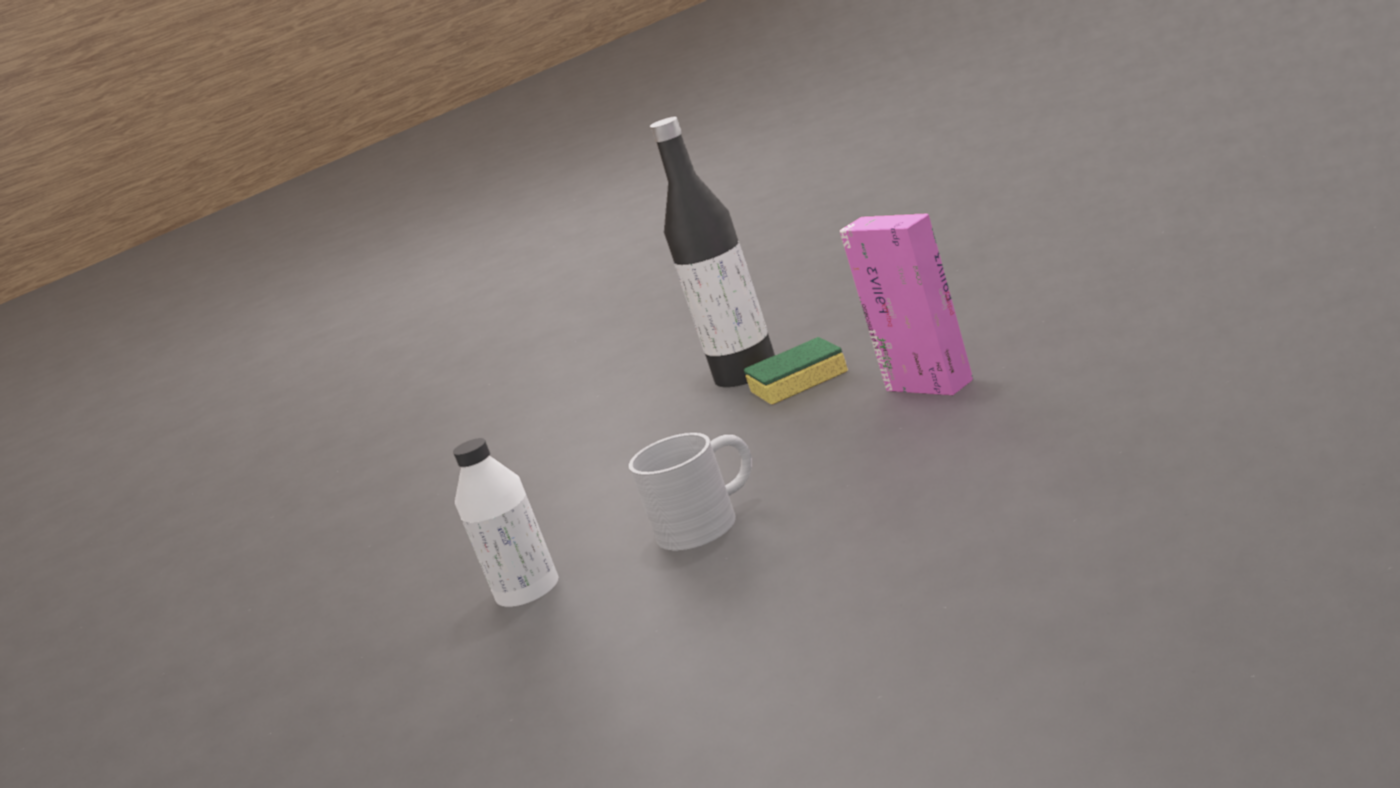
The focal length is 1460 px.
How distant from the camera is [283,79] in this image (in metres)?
4.624

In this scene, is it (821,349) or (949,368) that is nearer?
(949,368)

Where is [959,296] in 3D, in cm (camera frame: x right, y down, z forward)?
(29.9, -11.2, 167.8)

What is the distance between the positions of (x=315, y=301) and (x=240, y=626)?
1.425m

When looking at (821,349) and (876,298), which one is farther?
(821,349)

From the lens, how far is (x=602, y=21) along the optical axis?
5416 millimetres

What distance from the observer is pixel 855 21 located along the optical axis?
3.939 m

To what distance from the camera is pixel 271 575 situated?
1.555 metres

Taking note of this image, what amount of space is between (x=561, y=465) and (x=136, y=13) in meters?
3.349

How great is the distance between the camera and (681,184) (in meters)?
1.575

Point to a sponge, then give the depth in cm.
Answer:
[796, 370], 154.9 cm

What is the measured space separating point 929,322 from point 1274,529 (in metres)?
0.445

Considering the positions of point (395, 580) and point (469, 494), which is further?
point (395, 580)

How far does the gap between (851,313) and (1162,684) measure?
2.903 ft

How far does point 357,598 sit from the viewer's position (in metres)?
1.426

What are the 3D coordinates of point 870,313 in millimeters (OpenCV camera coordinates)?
(170, -80, 1451)

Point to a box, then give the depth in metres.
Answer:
(907, 304), 1.409 metres

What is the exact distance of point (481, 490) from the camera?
1.267 meters

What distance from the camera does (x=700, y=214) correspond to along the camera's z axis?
157.3 cm
